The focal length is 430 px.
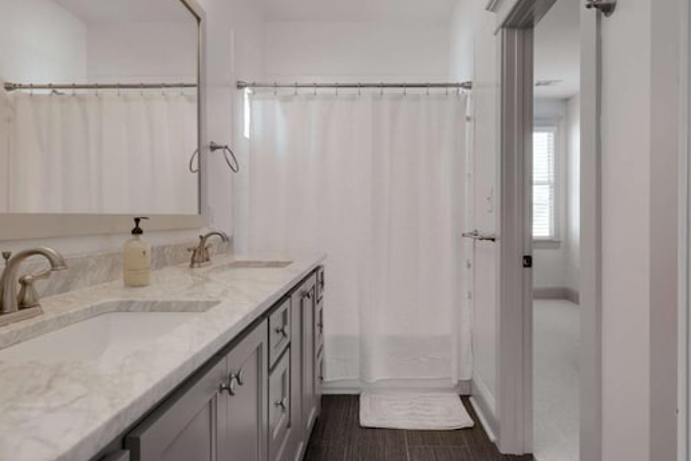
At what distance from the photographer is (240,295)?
1175 mm

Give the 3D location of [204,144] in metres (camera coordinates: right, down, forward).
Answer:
(-0.67, -0.41, 2.14)

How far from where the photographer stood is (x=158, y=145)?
5.81ft

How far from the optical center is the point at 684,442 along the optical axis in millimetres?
756

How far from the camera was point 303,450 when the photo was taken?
1.78 meters

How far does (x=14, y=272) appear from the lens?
3.16 feet

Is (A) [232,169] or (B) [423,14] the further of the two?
(B) [423,14]

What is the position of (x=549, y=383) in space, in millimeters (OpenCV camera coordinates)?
(1345, 1009, 2710)

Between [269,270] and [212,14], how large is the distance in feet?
4.64

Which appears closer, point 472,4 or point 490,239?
point 490,239

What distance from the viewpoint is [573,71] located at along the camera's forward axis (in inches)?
171

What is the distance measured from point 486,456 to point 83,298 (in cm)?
175

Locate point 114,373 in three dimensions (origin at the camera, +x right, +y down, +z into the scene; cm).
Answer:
(-31, 19, 60)

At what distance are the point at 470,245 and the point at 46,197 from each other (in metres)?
2.09

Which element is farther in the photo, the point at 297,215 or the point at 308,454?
the point at 297,215

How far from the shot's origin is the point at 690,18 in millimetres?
759

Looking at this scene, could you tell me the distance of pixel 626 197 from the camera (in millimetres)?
964

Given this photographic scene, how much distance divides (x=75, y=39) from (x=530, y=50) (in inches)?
69.0

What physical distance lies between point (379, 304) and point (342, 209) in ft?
2.09

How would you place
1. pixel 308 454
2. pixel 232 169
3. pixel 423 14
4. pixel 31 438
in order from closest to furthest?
1. pixel 31 438
2. pixel 308 454
3. pixel 232 169
4. pixel 423 14

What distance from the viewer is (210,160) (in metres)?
2.24

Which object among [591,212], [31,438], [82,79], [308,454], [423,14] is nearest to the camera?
[31,438]

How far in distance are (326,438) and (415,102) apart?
1973 mm
